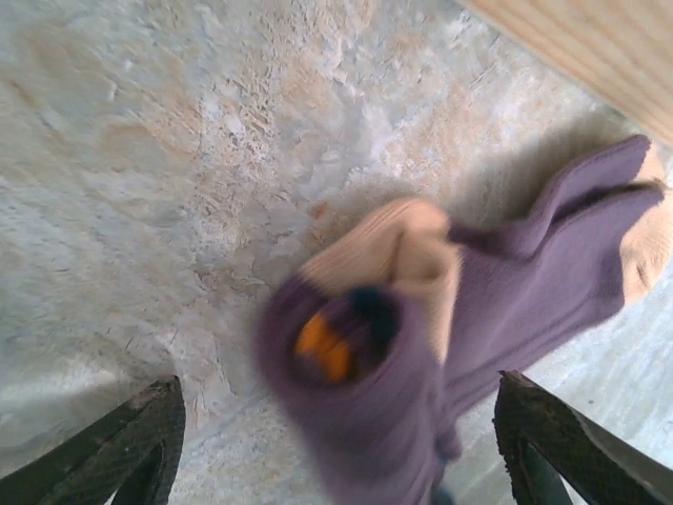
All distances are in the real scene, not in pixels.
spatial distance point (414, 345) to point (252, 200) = 2.1 inches
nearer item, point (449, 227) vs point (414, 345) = point (414, 345)
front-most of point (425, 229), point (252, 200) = point (252, 200)
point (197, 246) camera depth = 3.6 inches
